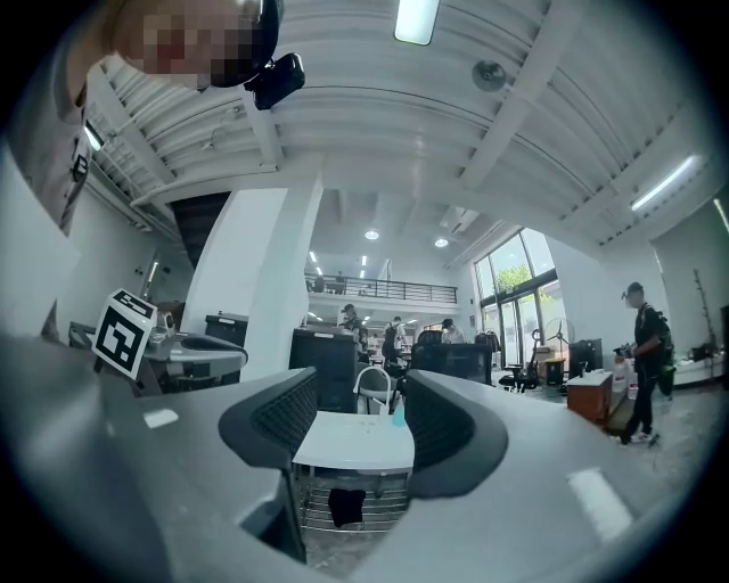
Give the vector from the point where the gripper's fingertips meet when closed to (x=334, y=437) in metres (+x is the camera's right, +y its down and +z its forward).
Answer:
(-0.126, 0.681, 0.565)

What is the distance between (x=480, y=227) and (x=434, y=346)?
5.79 meters

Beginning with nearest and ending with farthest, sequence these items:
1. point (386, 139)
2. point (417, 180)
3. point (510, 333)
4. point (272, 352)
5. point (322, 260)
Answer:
1. point (272, 352)
2. point (386, 139)
3. point (417, 180)
4. point (510, 333)
5. point (322, 260)

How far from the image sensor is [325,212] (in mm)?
6966

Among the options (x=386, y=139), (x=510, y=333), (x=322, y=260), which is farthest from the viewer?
(x=322, y=260)

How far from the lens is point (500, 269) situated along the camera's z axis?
5015mm

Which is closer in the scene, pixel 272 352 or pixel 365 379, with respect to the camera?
pixel 272 352

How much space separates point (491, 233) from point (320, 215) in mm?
6645

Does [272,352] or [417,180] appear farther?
[417,180]

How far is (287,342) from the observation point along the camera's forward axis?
102.5cm

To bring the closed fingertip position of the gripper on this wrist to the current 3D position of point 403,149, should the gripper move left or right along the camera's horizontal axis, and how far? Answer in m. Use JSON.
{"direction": "right", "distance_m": 0.379}

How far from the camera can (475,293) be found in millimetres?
6012

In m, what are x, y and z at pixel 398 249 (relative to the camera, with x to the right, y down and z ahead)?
(1.613, -1.640, 7.421)

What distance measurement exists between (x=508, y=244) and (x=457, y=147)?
533.0 cm

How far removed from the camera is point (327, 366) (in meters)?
1.12

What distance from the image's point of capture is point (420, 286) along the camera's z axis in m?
7.15

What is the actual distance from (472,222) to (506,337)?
4209 mm

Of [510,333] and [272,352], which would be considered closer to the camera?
[272,352]

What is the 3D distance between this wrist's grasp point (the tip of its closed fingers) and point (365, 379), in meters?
1.68

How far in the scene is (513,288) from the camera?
4.44 meters

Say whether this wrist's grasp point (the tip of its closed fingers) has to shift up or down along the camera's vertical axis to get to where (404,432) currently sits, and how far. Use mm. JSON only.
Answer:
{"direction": "down", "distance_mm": 744}

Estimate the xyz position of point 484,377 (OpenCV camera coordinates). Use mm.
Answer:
(918, 677, 1035)

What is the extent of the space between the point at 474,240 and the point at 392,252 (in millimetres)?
3352

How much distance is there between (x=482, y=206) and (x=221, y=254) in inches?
106.55

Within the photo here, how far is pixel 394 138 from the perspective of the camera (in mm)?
1169

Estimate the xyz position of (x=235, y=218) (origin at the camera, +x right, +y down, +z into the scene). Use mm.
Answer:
(-1359, -741, 1532)

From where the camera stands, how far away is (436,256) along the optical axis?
24.515ft
